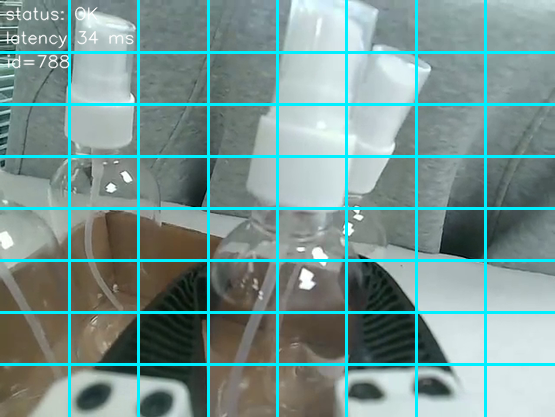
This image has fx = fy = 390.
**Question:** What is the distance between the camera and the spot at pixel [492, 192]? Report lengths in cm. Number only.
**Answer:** 29.3

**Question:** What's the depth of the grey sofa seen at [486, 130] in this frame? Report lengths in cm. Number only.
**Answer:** 26.8

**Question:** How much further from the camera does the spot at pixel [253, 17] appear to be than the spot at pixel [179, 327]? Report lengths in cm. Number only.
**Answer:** 15.1

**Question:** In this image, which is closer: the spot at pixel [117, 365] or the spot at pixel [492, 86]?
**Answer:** spot at pixel [117, 365]

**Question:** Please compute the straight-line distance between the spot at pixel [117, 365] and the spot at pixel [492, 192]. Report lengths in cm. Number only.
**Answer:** 28.7

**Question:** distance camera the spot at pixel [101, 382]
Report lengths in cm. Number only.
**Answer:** 7.5

